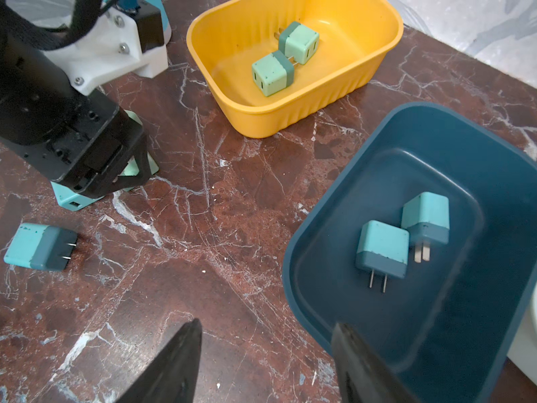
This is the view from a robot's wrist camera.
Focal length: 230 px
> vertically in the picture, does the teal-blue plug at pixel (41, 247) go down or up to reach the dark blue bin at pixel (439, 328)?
down
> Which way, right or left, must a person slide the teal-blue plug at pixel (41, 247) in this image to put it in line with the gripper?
right
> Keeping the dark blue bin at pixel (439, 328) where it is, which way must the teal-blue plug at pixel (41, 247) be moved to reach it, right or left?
right
